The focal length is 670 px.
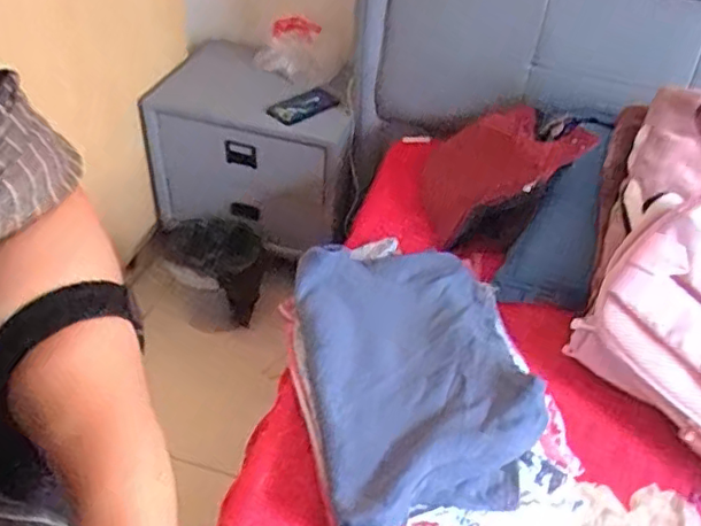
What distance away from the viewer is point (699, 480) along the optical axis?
2.770ft

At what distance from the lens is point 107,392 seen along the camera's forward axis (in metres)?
0.305

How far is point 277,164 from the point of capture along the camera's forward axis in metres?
1.510

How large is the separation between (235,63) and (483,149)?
0.578 m

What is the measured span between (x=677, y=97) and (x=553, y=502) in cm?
69.1

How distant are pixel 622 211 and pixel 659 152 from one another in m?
0.109

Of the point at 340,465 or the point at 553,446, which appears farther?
the point at 553,446

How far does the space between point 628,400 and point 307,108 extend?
2.953 feet

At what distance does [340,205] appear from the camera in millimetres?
1479

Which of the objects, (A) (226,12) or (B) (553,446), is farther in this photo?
(A) (226,12)

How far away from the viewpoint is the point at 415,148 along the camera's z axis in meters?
1.420

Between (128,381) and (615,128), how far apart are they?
1.149 metres

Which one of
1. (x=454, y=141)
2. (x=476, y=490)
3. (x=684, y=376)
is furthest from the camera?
(x=454, y=141)

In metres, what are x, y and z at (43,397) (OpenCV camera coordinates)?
(-0.135, 0.060, 0.299)

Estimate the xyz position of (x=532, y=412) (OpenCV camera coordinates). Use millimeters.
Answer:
(226, 186, 815)

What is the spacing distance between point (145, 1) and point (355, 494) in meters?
1.111

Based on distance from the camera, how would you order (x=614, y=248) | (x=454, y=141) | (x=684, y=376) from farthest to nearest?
(x=454, y=141)
(x=614, y=248)
(x=684, y=376)

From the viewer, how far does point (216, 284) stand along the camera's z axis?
1.569 metres

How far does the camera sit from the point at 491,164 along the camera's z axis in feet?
4.278

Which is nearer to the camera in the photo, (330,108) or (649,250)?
(649,250)

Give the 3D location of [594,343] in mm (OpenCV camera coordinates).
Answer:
(360, 119, 965)

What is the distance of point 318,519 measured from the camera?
77.5 centimetres

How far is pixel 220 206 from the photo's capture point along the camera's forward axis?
1572 millimetres
